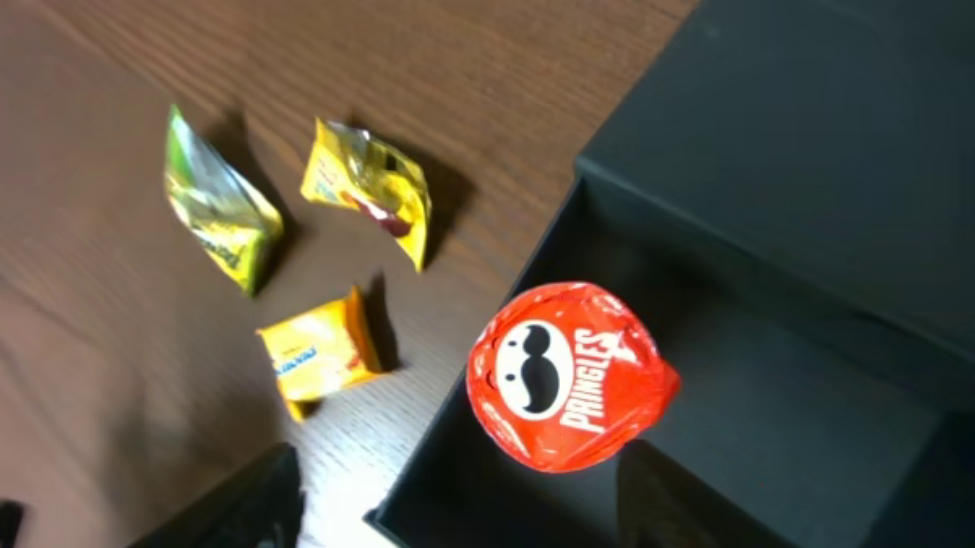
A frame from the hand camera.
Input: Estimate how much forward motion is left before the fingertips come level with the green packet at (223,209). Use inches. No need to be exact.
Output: Approx. 10 inches.
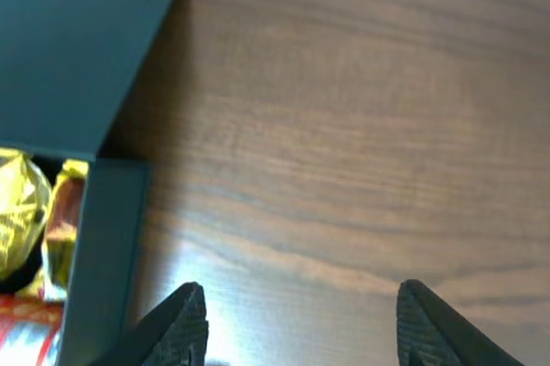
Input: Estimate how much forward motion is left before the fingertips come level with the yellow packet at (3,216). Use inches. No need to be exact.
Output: Approx. 7 inches.
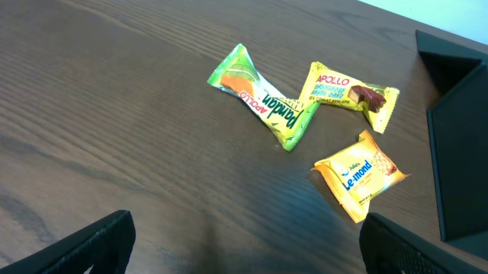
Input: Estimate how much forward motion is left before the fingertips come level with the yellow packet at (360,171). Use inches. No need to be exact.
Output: Approx. 4 inches.
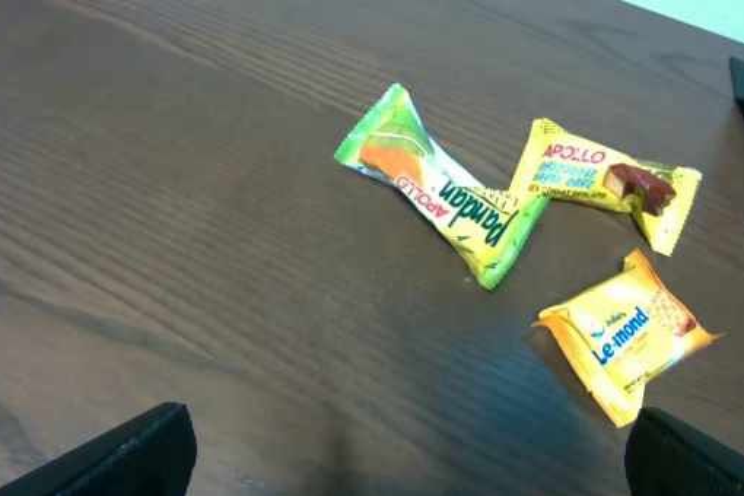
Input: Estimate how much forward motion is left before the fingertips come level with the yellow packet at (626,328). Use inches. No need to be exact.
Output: Approx. 4 inches.
